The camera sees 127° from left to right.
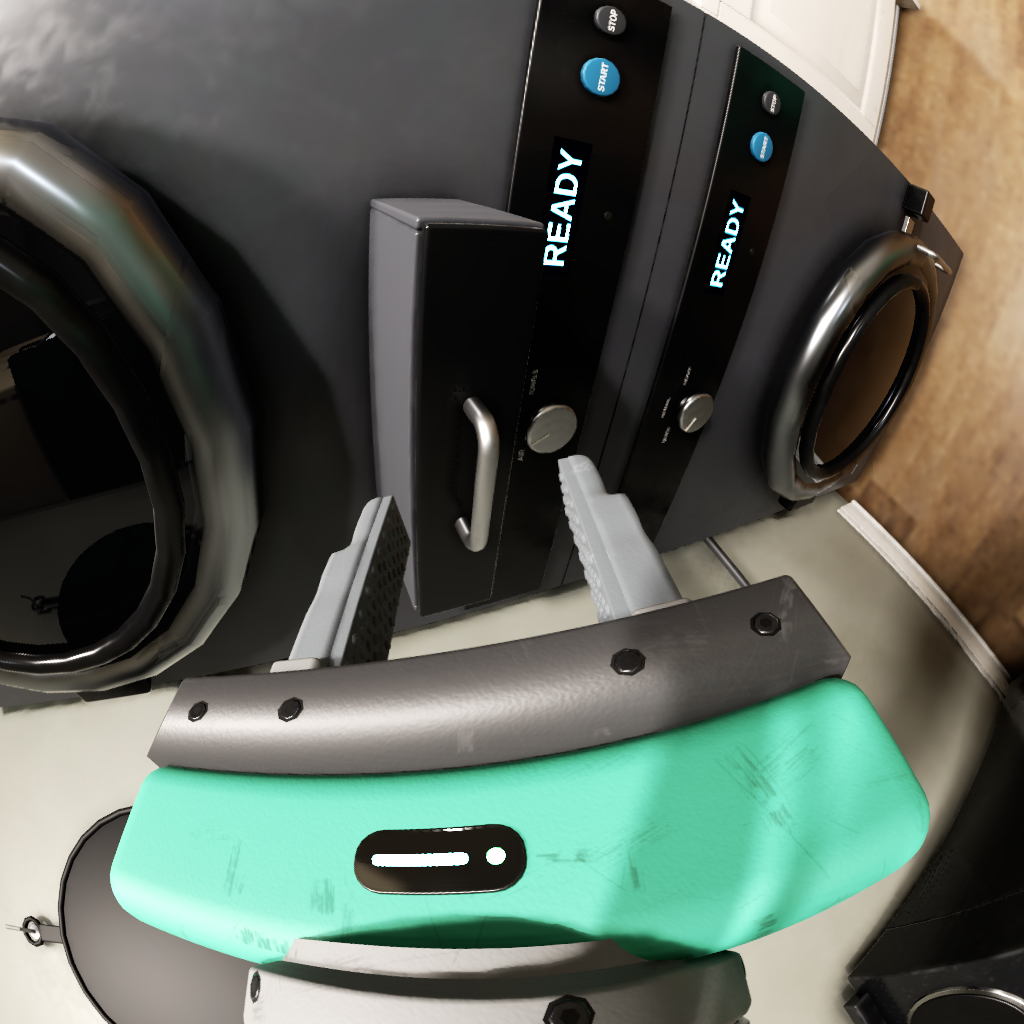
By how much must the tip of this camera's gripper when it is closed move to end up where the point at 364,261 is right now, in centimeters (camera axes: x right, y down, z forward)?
(-8.7, -16.3, 11.2)

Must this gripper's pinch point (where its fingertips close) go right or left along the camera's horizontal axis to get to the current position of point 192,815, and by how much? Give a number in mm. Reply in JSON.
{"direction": "left", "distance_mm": 34}

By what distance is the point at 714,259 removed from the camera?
366mm

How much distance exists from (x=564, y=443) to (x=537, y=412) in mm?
48

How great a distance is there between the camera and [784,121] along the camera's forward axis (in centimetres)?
27.5

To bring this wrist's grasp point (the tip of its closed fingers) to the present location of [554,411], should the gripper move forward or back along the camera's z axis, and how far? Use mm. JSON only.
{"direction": "forward", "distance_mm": 239}

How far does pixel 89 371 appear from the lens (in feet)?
0.548

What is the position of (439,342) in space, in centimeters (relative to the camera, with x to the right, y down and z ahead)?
(-3.2, -7.5, 19.2)

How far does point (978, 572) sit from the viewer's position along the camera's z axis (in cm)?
70.7

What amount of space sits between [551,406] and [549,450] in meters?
0.046

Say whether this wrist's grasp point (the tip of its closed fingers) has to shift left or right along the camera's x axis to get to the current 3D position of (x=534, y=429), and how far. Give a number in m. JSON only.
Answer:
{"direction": "right", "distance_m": 0.030}

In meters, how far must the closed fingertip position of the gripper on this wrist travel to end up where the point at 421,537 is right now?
0.125

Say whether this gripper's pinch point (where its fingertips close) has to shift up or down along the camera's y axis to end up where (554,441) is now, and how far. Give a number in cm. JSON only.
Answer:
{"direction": "up", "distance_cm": 6.1}

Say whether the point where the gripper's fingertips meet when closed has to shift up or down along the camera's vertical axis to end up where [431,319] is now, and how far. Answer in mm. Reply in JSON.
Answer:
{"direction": "up", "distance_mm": 79}

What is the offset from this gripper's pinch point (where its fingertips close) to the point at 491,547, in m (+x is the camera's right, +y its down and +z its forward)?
(-0.003, 0.027, 0.150)

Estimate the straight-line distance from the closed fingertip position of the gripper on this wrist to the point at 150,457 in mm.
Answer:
218

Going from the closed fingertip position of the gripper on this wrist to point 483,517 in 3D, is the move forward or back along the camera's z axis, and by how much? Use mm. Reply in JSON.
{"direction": "forward", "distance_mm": 84}

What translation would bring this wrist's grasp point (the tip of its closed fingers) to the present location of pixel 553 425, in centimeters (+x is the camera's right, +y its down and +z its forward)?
(4.7, -7.3, 24.9)

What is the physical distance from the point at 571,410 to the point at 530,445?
0.048 metres

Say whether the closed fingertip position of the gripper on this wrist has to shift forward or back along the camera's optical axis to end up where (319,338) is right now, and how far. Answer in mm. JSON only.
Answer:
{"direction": "forward", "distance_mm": 134}
